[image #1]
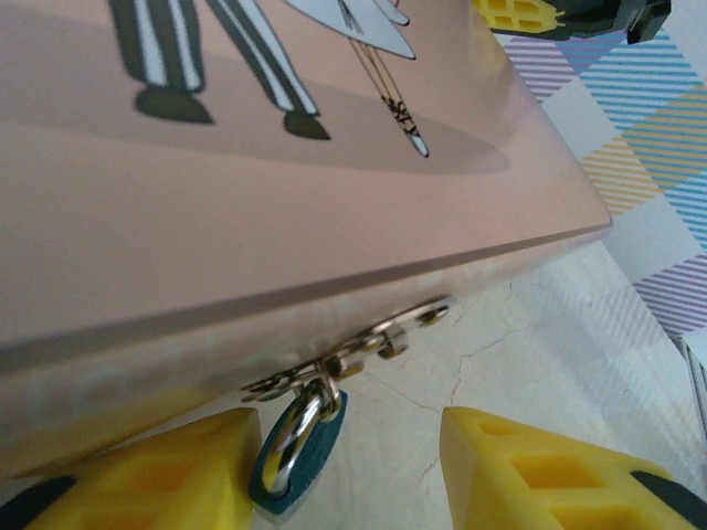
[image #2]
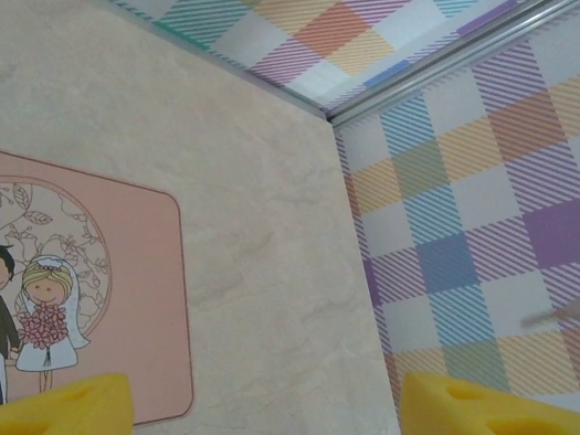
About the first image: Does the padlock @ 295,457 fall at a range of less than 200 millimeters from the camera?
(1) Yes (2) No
(1)
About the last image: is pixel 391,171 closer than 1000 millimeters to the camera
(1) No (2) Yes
(2)
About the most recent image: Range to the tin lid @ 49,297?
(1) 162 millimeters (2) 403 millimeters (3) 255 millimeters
(3)
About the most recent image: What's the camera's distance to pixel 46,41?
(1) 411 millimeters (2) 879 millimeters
(1)
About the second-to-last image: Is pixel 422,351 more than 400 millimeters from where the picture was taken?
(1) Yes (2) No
(2)
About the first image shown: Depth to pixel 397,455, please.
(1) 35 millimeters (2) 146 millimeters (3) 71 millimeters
(2)
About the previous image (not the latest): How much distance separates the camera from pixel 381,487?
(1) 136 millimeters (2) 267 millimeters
(1)
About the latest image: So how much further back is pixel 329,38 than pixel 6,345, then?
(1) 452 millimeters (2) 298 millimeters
(1)
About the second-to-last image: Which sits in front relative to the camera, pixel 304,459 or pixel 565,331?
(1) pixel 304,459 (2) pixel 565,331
(1)
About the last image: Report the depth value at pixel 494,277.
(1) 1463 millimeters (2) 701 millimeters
(2)
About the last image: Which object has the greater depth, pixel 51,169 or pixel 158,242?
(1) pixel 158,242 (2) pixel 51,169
(1)
